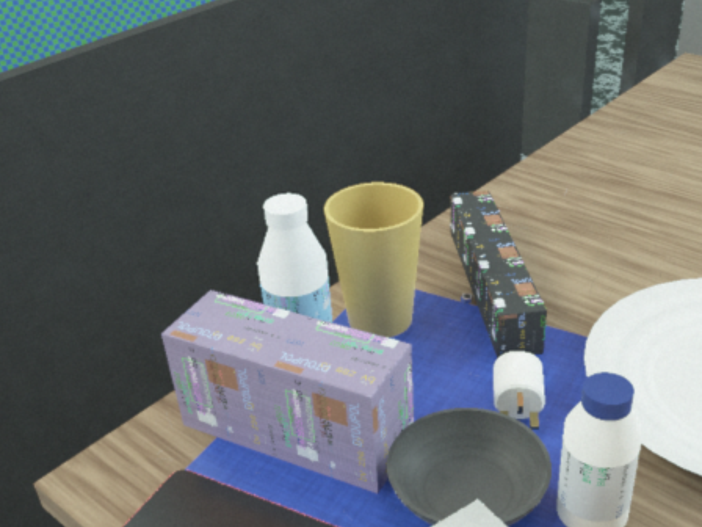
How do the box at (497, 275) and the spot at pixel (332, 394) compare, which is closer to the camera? spot at pixel (332, 394)
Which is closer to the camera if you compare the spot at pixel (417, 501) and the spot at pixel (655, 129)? spot at pixel (417, 501)
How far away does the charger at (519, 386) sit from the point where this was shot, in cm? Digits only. 63.5
